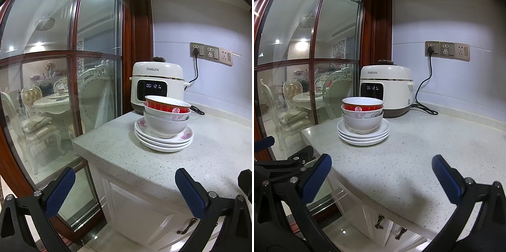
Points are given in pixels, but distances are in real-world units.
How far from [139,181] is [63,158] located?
34.0 cm

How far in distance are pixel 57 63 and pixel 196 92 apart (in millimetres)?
597

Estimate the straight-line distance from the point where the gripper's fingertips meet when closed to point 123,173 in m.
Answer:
0.069

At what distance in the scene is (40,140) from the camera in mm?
310

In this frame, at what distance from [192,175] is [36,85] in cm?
43.2

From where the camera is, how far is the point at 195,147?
0.227m

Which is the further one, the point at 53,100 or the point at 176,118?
the point at 53,100

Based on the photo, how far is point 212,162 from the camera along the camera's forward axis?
179 mm

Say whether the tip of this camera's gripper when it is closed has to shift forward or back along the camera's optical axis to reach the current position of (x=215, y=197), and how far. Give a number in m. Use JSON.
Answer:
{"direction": "back", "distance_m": 0.076}

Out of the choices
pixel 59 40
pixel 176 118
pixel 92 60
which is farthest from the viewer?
pixel 92 60

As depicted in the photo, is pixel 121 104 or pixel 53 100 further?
pixel 121 104

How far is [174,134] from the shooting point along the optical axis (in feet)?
0.693

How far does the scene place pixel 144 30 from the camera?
1.604 ft

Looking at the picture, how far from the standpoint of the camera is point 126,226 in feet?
1.193

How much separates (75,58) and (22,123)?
10.69 inches

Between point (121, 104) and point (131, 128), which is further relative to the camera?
point (121, 104)

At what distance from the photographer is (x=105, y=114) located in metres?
0.557

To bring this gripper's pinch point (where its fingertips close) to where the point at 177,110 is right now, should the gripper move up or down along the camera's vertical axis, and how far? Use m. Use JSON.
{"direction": "up", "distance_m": 0.068}

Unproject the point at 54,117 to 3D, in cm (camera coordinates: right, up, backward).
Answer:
(-23.4, 2.9, -34.2)

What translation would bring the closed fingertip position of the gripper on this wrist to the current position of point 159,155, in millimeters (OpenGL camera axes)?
(63, -13, -80)

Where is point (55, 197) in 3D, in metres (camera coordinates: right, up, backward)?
(-0.052, -0.052, -0.065)

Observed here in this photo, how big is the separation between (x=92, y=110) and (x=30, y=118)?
254 millimetres

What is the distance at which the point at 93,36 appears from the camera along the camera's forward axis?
0.376m

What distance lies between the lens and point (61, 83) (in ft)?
1.084

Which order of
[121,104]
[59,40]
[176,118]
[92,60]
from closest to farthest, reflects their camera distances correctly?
[176,118] < [59,40] < [92,60] < [121,104]

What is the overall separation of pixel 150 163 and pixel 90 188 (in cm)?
48.3

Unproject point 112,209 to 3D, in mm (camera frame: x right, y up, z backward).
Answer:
(-47, -292, -344)
